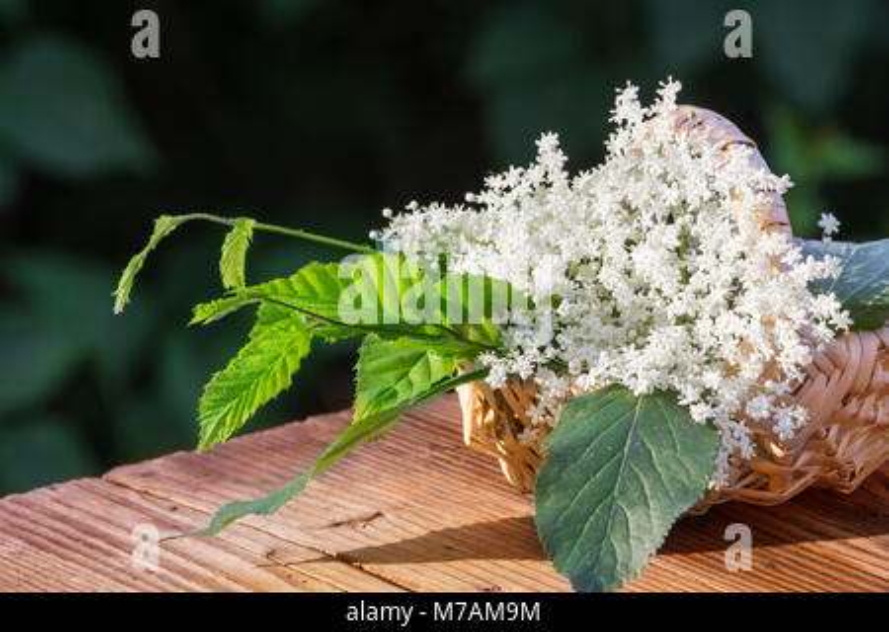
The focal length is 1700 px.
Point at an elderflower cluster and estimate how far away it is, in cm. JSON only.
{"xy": [643, 275], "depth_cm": 62.7}
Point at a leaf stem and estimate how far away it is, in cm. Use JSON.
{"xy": [366, 326], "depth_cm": 62.3}
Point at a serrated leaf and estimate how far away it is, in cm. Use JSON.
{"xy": [334, 453], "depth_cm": 63.3}
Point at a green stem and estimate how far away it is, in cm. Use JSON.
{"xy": [285, 232], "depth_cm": 63.6}
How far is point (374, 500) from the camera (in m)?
0.70
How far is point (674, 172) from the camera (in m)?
0.65
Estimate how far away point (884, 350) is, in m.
0.64
